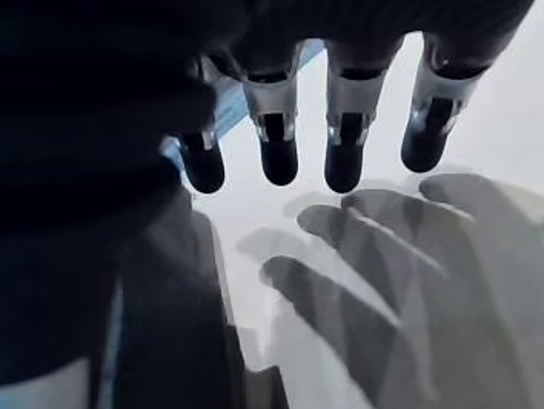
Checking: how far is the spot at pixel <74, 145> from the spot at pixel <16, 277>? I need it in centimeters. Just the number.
1.9
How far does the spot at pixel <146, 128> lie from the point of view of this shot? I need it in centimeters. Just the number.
6.9
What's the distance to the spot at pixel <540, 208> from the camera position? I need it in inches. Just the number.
5.1
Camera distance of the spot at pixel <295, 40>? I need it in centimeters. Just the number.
9.8
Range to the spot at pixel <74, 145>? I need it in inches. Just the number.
2.5
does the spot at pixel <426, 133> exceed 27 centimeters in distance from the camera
no
